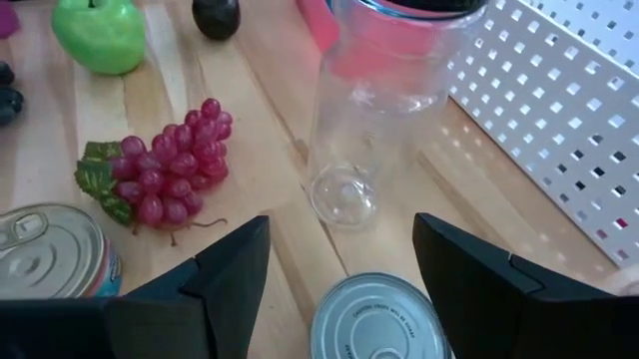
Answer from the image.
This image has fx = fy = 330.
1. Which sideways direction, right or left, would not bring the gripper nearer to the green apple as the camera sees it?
Right
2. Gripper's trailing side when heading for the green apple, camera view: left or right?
Right
